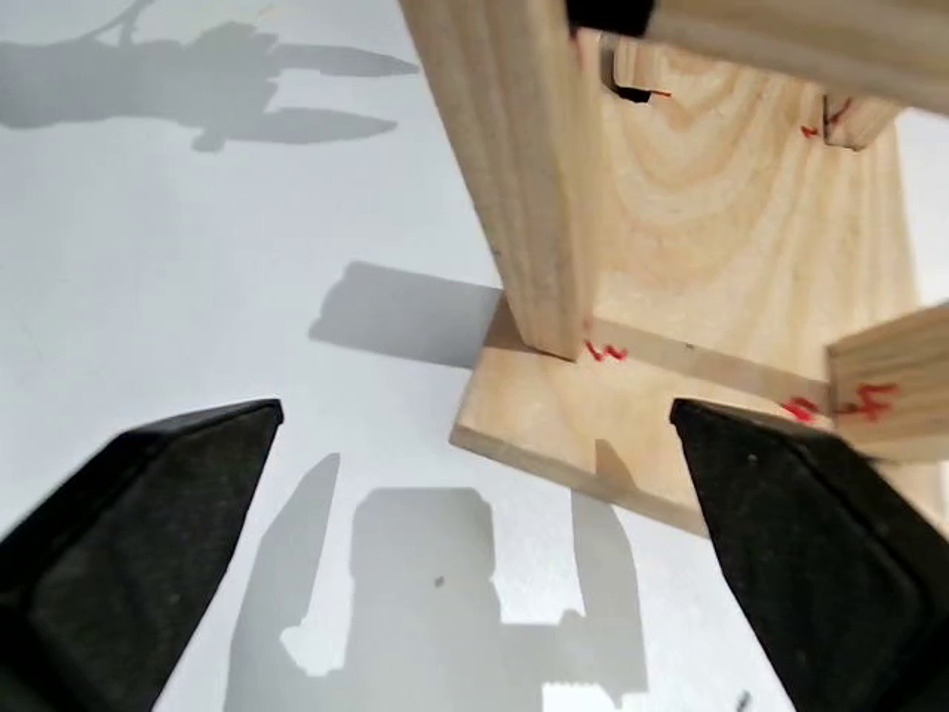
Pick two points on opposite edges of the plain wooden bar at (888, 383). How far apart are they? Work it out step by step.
Physical size ≈ 4.0 cm
Edge pixels: (888, 322), (888, 459)
Size in the image = 459 - 322 = 137 px
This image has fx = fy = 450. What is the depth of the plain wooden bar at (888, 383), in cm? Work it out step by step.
Distance = focal length * physical size / size in the image = 450 * 4.0 / 137 = 13.1 cm
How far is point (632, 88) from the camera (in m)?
0.202
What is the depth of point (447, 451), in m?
0.153
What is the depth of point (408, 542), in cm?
14.0
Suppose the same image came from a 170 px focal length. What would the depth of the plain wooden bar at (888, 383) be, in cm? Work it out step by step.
Distance = focal length * physical size / size in the image = 170 * 4.0 / 137 = 5.0 cm
